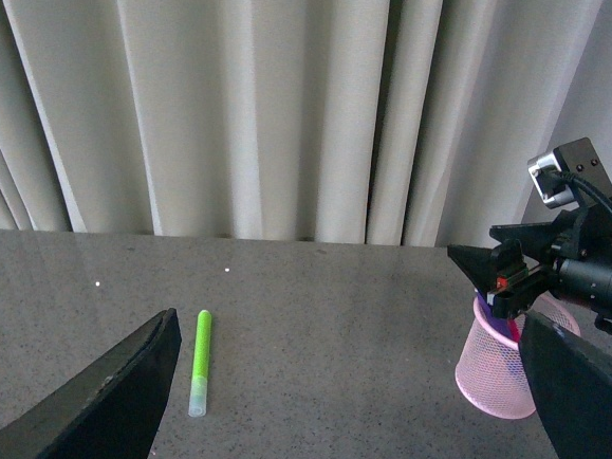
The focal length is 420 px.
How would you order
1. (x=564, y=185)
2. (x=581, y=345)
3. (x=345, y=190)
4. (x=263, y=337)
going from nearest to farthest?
(x=581, y=345) → (x=564, y=185) → (x=263, y=337) → (x=345, y=190)

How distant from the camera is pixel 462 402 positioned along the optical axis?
0.414 meters

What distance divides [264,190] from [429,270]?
0.875 feet

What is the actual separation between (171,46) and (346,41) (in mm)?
214

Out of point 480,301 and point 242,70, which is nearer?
point 480,301

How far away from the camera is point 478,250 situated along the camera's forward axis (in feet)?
1.093

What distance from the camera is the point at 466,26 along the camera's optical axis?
499 millimetres

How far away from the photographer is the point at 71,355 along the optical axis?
1.451 ft

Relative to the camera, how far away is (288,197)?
637 mm

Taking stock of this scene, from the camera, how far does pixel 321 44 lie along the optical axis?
1.769 ft

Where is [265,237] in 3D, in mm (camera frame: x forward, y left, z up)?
(658, 62, -13)

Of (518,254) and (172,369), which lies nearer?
(172,369)

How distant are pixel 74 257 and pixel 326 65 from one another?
17.35 inches

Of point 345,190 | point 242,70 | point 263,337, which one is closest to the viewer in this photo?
point 263,337

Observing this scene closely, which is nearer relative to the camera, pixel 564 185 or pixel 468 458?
pixel 564 185

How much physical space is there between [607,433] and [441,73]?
1.758ft

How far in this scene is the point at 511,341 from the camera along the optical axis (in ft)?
1.143

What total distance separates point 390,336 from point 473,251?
7.59 inches

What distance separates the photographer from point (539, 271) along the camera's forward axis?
0.317 metres

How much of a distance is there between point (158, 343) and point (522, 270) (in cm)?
30.3

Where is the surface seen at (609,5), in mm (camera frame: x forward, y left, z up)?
(517, -371, 273)

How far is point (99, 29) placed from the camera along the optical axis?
531mm

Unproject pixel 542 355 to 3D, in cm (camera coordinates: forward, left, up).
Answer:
(9.0, -5.2, -2.7)
